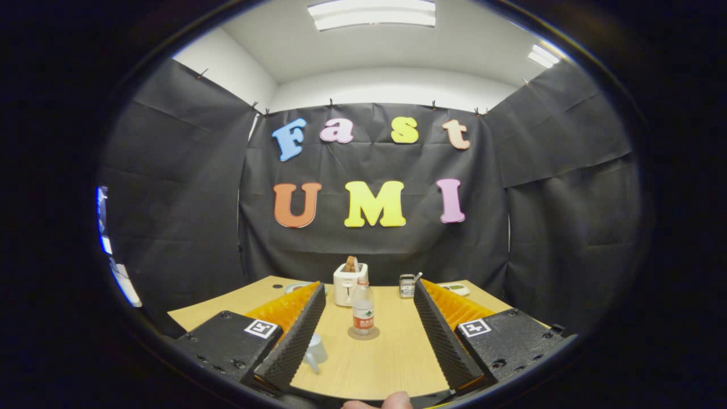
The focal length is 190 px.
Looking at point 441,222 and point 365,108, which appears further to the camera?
point 365,108

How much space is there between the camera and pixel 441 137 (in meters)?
1.117

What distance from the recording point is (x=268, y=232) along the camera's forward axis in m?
1.101

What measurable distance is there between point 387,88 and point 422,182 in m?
1.104

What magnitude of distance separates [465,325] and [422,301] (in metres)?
0.057

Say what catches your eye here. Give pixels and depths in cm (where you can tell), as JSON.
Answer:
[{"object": "toaster", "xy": [349, 284], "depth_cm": 66.9}, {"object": "brownish round coaster", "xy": [364, 337], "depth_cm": 42.1}, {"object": "cup", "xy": [314, 351]}, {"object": "table", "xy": [392, 358]}, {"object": "bottle", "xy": [363, 309], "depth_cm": 44.8}]

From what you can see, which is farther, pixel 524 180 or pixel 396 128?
pixel 396 128

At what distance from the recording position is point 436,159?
3.596 ft

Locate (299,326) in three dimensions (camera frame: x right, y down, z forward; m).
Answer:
(-0.039, 0.074, 0.080)

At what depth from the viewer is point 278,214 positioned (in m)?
1.127

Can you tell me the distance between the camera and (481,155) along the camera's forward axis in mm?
1045

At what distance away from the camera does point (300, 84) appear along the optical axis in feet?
4.945

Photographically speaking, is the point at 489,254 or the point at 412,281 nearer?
the point at 412,281

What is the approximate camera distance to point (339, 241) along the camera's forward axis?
1045 mm

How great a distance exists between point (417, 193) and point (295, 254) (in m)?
0.846

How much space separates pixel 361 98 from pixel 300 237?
134.3cm

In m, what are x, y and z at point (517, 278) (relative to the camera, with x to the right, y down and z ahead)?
(0.905, 0.468, 0.790)

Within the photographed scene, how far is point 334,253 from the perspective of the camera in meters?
1.033
